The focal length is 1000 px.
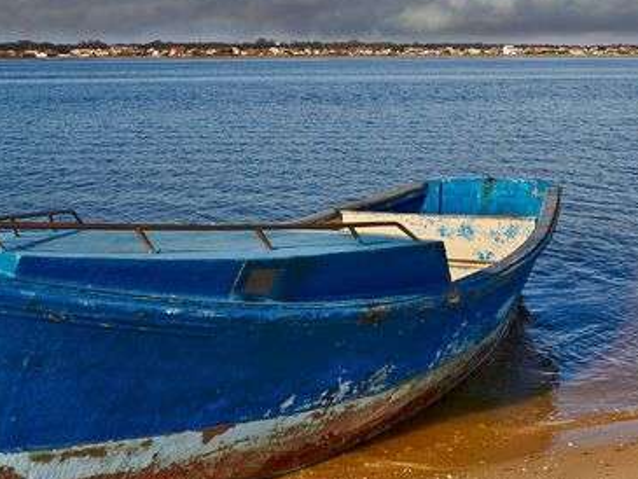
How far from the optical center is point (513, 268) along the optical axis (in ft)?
35.3

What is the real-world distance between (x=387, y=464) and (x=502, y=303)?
2905 mm

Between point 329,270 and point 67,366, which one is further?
point 329,270

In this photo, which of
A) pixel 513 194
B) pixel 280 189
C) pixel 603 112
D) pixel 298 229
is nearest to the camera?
pixel 298 229

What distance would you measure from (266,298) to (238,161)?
27.5 metres

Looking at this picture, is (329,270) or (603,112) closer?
(329,270)

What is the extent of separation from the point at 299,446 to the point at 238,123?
4665cm

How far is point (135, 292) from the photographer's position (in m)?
7.18

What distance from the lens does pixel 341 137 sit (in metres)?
45.7

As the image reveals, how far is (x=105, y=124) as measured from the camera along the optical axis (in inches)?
2114

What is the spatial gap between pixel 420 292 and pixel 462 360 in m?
1.57

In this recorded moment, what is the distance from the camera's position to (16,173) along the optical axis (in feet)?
108

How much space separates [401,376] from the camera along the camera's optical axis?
365 inches

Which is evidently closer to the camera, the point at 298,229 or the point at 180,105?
the point at 298,229

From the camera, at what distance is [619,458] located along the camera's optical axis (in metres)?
8.95

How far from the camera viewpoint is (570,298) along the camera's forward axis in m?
15.6

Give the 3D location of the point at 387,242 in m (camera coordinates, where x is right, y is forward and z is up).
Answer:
(0.66, 9.66, -0.02)

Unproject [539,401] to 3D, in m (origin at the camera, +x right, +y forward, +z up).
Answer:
(2.38, 10.76, -1.75)

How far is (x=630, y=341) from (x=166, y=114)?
172 ft

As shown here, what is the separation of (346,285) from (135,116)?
54165 mm

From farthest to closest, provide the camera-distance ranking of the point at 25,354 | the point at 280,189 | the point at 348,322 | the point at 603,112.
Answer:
the point at 603,112, the point at 280,189, the point at 348,322, the point at 25,354

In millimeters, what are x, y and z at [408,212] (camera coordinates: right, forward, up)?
(1322, 14742, 402)

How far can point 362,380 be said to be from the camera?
8777mm
